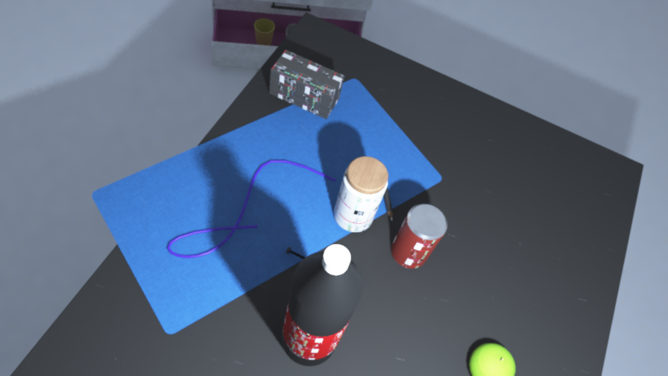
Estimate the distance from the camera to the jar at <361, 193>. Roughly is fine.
885 mm

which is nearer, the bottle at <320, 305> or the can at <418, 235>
the bottle

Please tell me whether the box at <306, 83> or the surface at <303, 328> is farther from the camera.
the box at <306, 83>

